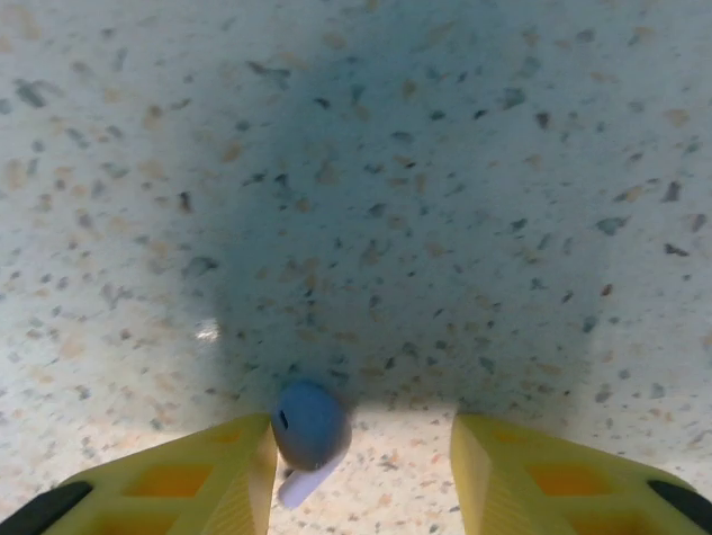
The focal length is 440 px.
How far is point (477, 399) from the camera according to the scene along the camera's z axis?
0.284 feet

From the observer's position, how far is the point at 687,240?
0.071m

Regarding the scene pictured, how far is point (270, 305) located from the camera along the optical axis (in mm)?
83

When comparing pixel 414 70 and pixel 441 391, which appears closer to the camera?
pixel 414 70

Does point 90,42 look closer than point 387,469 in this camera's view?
Yes

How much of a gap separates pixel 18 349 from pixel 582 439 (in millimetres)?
119

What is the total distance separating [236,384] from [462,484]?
4.9 cm

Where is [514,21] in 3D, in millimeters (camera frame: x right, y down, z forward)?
(22, -35, 62)

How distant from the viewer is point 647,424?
3.34 inches

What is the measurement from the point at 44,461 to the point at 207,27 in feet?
0.346

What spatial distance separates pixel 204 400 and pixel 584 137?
3.40 inches

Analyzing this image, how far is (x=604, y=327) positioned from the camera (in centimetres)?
7.8

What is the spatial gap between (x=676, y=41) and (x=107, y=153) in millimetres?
89

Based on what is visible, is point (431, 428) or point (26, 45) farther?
point (431, 428)

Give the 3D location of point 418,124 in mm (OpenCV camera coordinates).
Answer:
(10, -22, 68)

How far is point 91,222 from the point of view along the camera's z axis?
0.261ft

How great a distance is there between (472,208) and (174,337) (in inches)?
2.44

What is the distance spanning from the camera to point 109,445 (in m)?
0.101

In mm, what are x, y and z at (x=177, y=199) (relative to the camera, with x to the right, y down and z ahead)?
(-31, -12, 76)

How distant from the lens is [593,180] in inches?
2.71

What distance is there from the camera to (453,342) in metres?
0.082
